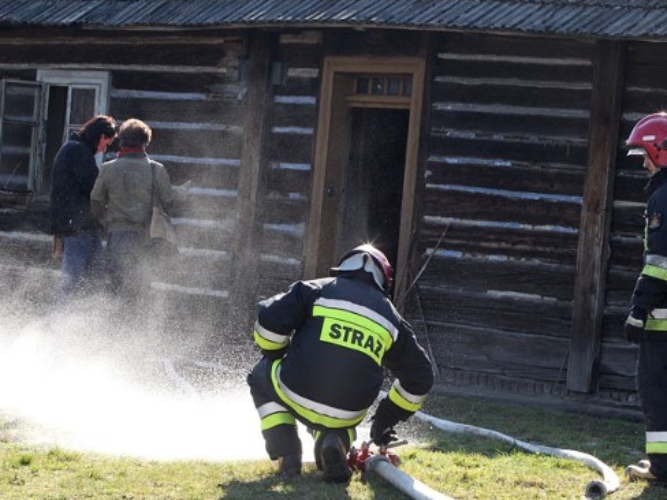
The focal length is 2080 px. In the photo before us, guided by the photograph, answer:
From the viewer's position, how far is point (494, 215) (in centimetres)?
1729

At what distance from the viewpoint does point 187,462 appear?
10.7 metres

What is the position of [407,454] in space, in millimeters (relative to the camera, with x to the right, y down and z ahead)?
(412, 1130, 11514)

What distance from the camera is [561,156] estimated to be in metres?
16.8

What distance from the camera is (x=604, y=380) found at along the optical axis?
1641cm

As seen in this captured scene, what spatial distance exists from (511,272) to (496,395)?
43.0 inches

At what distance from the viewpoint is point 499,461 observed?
1162 cm

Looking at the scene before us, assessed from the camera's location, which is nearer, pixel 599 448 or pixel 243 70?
pixel 599 448

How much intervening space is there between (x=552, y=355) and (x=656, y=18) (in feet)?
9.91

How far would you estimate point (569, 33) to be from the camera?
15321 millimetres

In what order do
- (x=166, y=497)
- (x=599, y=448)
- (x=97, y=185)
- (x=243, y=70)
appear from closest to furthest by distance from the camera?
1. (x=166, y=497)
2. (x=599, y=448)
3. (x=97, y=185)
4. (x=243, y=70)

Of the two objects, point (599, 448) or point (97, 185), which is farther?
point (97, 185)

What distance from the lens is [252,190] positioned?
1904 cm

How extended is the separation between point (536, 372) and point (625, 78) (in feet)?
8.11

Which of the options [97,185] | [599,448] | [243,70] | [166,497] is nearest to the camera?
[166,497]

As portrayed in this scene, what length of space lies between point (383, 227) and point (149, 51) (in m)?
2.84

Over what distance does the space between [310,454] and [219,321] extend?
7.97 meters

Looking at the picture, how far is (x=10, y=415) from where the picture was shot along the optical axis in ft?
41.8

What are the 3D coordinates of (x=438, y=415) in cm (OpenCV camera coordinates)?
(73, 115, 1445)

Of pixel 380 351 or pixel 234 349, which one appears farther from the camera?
pixel 234 349

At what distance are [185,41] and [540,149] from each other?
4415 millimetres

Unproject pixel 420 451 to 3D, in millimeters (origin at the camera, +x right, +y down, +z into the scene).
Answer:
(491, 1140, 11773)

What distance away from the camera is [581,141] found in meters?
16.6
